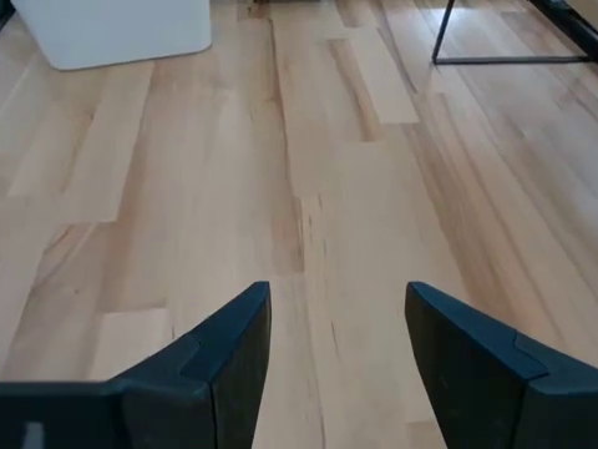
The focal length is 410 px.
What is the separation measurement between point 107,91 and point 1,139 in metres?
0.11

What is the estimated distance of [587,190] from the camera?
1.130ft

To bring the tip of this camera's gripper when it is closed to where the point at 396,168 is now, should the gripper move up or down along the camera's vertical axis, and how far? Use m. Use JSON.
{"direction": "up", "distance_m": 0.068}

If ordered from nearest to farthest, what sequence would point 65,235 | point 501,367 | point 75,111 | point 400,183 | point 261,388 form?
point 501,367 < point 261,388 < point 65,235 < point 400,183 < point 75,111

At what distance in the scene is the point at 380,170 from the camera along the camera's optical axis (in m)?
0.35

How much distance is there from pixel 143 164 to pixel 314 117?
0.17 metres

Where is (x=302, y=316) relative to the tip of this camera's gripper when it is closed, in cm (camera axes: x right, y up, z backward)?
(-1.1, -4.0, -15.6)

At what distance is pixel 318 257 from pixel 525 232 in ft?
0.54

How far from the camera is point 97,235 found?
1.000 feet

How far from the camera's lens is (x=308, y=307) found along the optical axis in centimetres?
26.9

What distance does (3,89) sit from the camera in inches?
16.67

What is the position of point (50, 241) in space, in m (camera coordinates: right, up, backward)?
(-0.182, -0.012, -0.301)

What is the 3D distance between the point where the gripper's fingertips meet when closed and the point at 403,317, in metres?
0.17

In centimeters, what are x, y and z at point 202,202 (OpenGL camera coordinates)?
(-7.7, 1.7, -32.7)

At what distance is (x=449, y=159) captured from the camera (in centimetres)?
36.6

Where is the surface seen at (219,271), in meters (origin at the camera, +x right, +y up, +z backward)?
(-0.055, -0.033, -0.286)

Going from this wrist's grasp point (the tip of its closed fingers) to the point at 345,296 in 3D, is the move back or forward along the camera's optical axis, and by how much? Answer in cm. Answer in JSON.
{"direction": "forward", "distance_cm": 16.6}

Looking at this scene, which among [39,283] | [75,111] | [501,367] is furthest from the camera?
[75,111]

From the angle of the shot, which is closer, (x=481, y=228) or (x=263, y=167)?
(x=481, y=228)

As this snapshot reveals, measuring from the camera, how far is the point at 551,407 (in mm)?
53

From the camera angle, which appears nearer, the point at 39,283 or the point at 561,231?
the point at 39,283

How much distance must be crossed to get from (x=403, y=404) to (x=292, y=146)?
23.5 cm

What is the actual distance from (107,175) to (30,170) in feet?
0.22

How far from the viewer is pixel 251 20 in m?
0.53

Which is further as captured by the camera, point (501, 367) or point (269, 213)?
point (269, 213)

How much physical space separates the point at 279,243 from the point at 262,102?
0.18m

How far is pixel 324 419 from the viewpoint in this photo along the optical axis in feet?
0.74
